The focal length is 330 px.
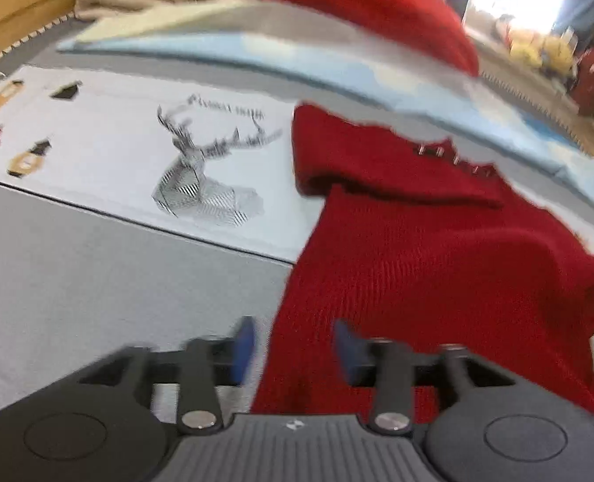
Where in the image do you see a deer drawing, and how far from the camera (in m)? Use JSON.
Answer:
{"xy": [189, 184], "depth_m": 0.376}

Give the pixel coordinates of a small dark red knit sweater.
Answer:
[428, 259]

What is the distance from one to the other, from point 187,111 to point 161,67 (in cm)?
18.9

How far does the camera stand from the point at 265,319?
0.971 ft

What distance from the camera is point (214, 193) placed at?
37.7 centimetres

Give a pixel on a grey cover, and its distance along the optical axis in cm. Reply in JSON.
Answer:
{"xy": [63, 287], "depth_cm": 26.2}

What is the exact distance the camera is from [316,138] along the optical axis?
0.450 m

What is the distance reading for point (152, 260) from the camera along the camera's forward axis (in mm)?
306

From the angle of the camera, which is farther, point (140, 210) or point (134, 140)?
point (134, 140)

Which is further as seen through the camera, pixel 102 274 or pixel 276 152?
pixel 276 152

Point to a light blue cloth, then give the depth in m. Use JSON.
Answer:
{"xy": [349, 79], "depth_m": 0.631}

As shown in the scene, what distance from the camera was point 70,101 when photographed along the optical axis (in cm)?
43.3

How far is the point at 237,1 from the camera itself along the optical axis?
580 mm

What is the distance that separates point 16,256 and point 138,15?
63.8 centimetres

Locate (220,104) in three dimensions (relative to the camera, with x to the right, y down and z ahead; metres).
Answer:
(-0.125, -0.223, 0.496)

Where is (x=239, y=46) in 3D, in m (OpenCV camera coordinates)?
(-0.122, -0.411, 0.605)

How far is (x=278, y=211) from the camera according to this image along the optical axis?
381mm

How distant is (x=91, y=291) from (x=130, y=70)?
473mm

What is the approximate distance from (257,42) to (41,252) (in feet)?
1.933

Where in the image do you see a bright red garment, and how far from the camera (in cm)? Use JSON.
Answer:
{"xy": [372, 0], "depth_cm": 59.1}

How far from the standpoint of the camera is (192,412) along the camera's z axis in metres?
0.062

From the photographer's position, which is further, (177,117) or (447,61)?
(447,61)
